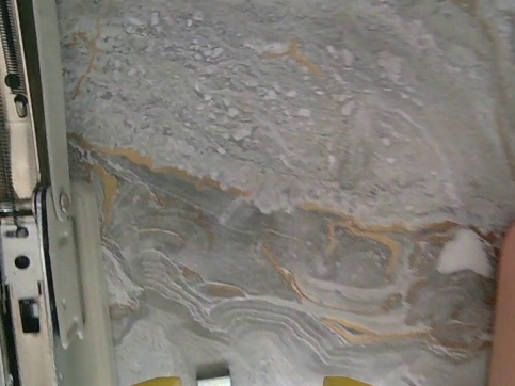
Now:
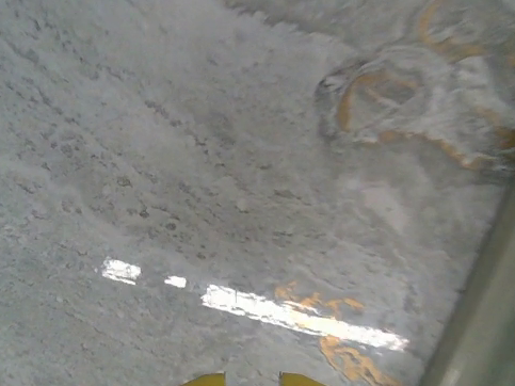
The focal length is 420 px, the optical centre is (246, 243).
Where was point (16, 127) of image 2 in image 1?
out of view
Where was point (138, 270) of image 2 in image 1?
out of view
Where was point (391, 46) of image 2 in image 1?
out of view
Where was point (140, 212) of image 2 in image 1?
out of view
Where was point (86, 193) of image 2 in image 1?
out of view
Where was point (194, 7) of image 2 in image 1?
out of view
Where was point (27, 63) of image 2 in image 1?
out of view
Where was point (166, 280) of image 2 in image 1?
out of view
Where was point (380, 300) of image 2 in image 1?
out of view
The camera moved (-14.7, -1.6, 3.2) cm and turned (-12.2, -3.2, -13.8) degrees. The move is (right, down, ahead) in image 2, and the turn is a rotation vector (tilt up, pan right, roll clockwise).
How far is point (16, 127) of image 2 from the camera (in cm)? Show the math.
Same point in image 1: out of view, so can't triangulate
Depth by eye ≈ 10.9 cm
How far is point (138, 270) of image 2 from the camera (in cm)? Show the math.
Same point in image 1: out of view, so can't triangulate
Depth by eye ≈ 12.4 cm
